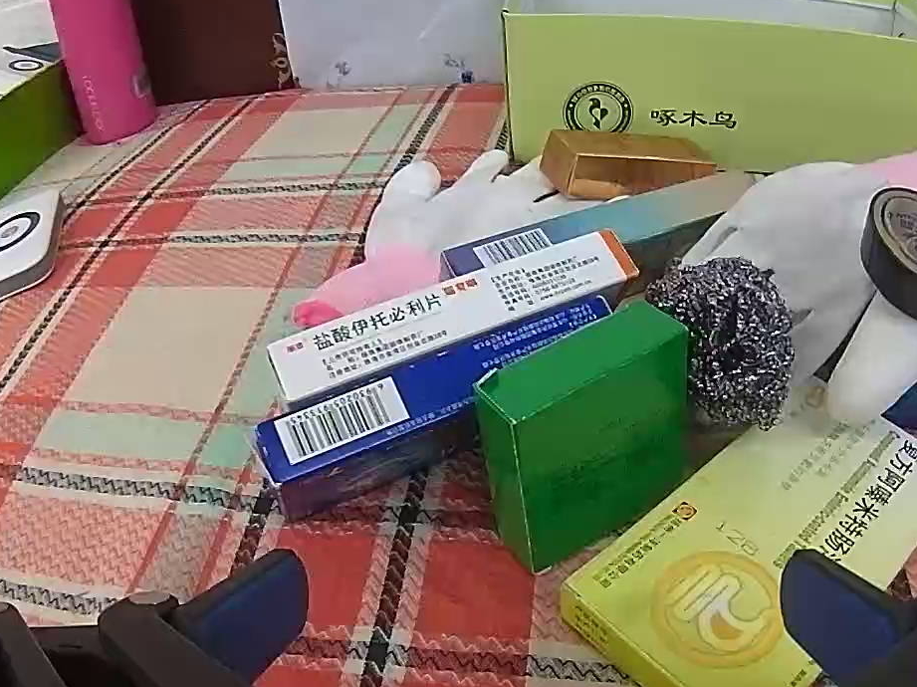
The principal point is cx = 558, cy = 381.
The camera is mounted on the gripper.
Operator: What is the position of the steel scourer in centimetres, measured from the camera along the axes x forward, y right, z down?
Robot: (20.8, 5.2, -1.0)
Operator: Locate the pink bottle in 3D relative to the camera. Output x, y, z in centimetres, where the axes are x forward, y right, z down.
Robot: (42.8, -33.4, -26.3)
